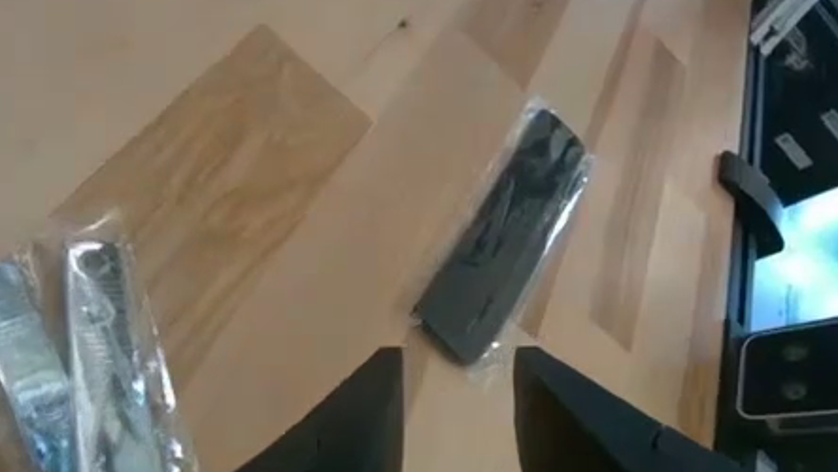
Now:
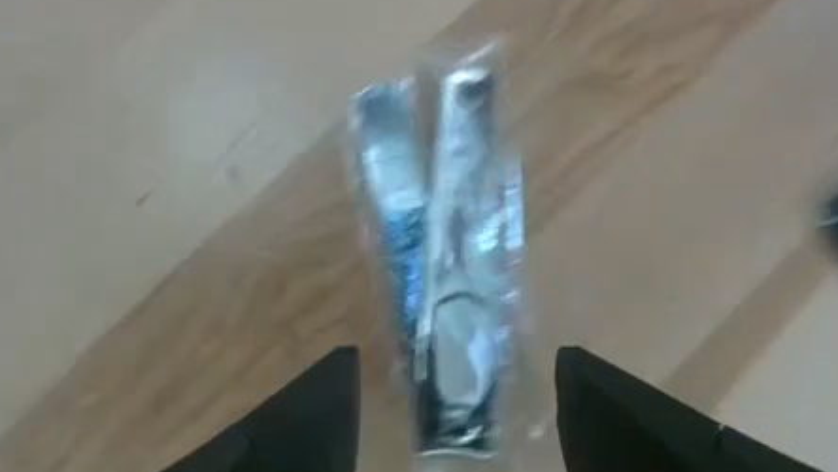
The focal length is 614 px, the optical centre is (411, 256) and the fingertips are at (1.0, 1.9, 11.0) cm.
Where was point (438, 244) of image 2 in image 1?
[91, 414]
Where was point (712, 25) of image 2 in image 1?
[299, 187]
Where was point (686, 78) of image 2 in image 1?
[286, 230]
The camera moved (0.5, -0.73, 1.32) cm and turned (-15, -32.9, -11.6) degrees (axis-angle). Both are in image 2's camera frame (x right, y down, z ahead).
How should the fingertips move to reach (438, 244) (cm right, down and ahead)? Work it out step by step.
Match in image 1: (91, 414)
Lens distortion: small
With the camera's turn undone = (91, 414) rotated by (15, 32.9, 11.6) degrees = (465, 214)
Disparity in y = 214 - 244 = -30 px
Pixels from centre = 214 - 256 = -42 px
Depth = (focal length · move down - pixels from centre · move ahead) / disparity = (614 · (-0.73) - (-42) · 1.32) / (-30) = (-448.22 - (-55.44)) / (-30) = -392.78 / (-30) = 13.1 cm
Right of the camera = (x - centre x) · depth / focal length = (438 - 411) · 13.1 / 614 = 0.6 cm
Down from the camera = (y - centre y) · depth / focal length = (244 - 256) · 13.1 / 614 = -0.3 cm
Offset = (right, down, depth) - fingertips = (0.6, -0.3, 13.1) - (1.0, 1.9, 11.0) = (-0.4, -2.2, 2.1) cm
If I closed now, would that point be between the fingertips? no
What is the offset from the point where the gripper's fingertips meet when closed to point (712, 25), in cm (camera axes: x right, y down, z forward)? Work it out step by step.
Match in image 1: (299, 187)
Lens distortion: small
With the camera's turn undone = (299, 187) rotated by (15, 32.9, 11.6) degrees = (710, 15)
Disparity in y = 15 - 25 = -10 px
Pixels from centre = 15 - 256 = -241 px
Depth = (focal length · move down - pixels from centre · move ahead) / disparity = (614 · (-0.73) - (-241) · 1.32) / (-10) = (-448.22 - (-318.12)) / (-10) = -130.1 / (-10) = 13.0 cm
Right of the camera = (x - centre x) · depth / focal length = (712 - 411) · 13.0 / 614 = 6.4 cm
Down from the camera = (y - centre y) · depth / focal length = (25 - 256) · 13.0 / 614 = -4.9 cm
Offset = (right, down, depth) - fingertips = (6.4, -4.9, 13.0) - (1.0, 1.9, 11.0) = (5.4, -6.8, 2.0) cm
If I closed now, would that point be between the fingertips? no
